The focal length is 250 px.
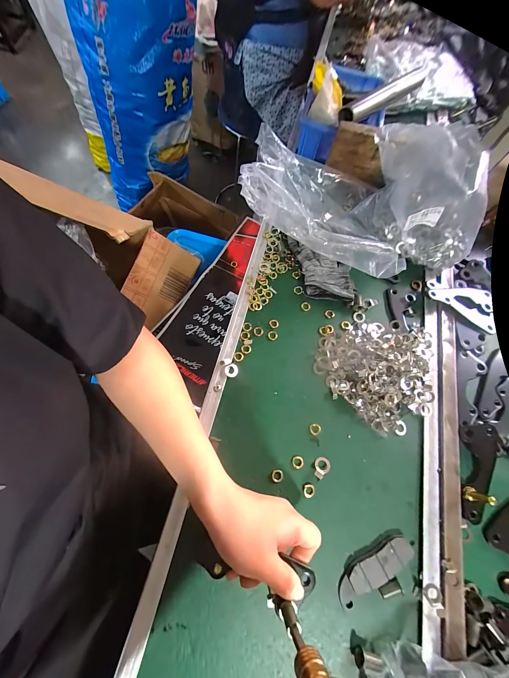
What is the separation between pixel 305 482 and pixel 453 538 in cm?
16.0

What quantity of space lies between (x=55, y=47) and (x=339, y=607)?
1.845 metres

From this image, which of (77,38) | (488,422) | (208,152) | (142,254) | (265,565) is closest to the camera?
(265,565)

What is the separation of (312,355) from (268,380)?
0.069 metres

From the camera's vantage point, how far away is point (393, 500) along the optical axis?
27.8cm

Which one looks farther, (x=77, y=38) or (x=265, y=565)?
(x=77, y=38)

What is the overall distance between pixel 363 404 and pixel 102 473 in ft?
1.046

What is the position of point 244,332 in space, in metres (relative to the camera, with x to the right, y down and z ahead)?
(-0.013, -0.008, 0.338)

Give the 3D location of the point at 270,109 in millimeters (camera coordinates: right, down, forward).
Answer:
(48, -685, 766)

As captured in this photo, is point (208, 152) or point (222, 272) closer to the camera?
point (222, 272)

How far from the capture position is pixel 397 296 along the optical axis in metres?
0.375

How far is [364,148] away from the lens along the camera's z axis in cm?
38.9

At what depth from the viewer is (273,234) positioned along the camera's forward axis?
15.62 inches

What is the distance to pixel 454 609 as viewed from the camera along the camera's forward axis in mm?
244

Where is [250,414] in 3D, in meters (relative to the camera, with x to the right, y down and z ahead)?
(-0.005, 0.091, 0.304)

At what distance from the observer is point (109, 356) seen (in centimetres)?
23.6

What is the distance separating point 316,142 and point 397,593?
2.072 ft

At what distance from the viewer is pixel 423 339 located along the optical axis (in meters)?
0.349

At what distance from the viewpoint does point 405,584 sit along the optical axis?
25.0cm

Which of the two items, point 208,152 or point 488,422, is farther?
point 208,152

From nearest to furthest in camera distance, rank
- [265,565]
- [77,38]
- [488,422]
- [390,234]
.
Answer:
1. [265,565]
2. [488,422]
3. [390,234]
4. [77,38]

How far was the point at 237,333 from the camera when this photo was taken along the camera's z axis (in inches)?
13.25

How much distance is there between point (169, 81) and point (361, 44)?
604 mm
